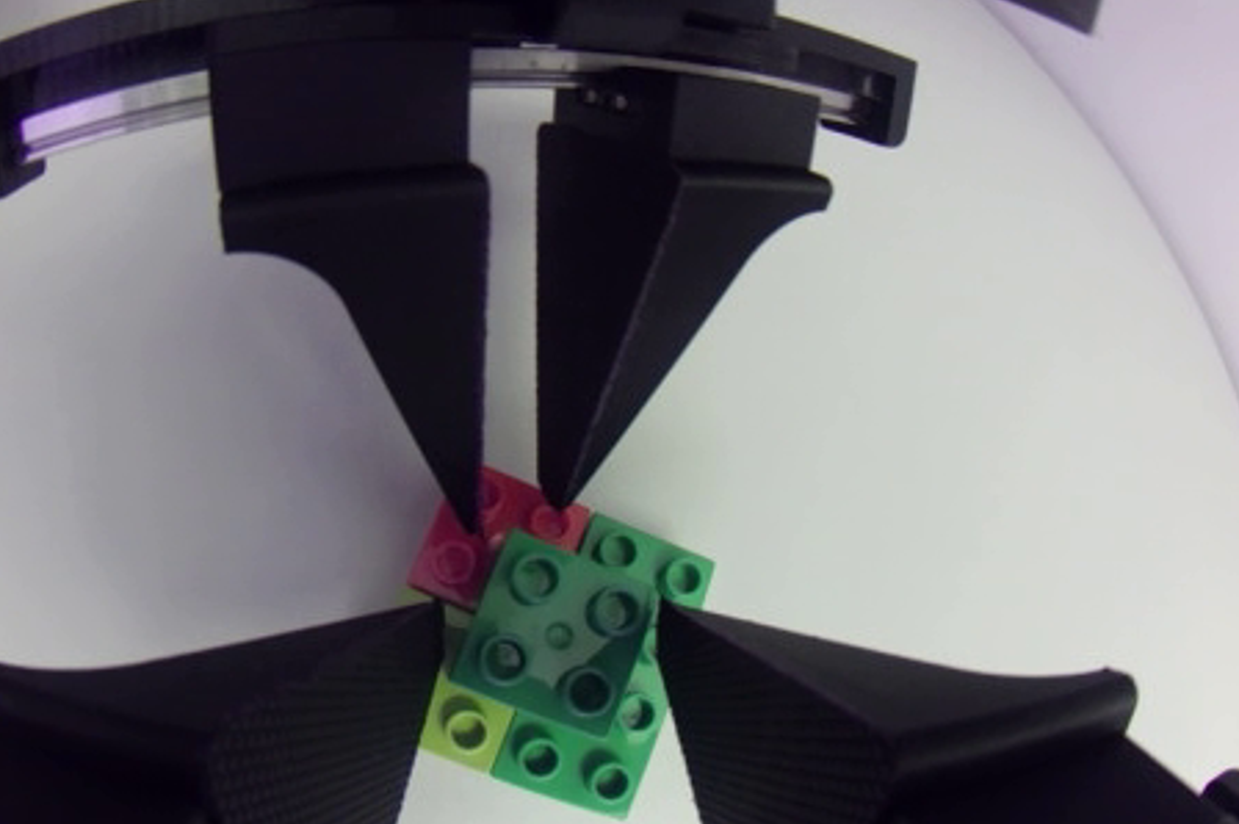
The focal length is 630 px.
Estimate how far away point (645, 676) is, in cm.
16.0
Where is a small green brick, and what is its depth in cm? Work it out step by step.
Location: (548, 651)
Edges: (526, 712), (587, 563)
Span in pixels = √((587 - 526)² + (712 - 563)²) = 161 px
Real span ≈ 3.7 cm
Depth = focal length × real span / span in pixels = 630 × 3.7 / 161 = 14.5 cm
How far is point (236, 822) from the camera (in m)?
0.049
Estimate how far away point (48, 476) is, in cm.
13.4
